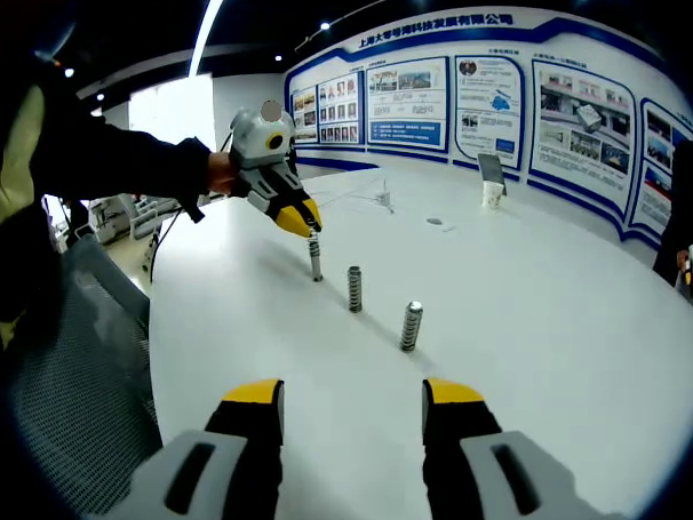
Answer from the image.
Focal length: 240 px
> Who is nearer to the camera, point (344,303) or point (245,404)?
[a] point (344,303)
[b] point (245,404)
[b] point (245,404)
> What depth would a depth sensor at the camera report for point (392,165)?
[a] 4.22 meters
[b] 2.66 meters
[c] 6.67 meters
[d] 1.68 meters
[b] 2.66 meters
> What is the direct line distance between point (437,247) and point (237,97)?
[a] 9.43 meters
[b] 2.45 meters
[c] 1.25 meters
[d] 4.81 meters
[d] 4.81 meters
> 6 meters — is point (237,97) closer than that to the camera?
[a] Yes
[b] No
[a] Yes
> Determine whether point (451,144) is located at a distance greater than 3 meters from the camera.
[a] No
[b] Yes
[a] No
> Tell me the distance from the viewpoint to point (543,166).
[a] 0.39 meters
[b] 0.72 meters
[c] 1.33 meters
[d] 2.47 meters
[c] 1.33 meters
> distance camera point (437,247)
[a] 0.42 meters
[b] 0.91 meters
[a] 0.42 meters
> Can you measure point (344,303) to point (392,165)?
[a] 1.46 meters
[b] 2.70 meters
[b] 2.70 meters
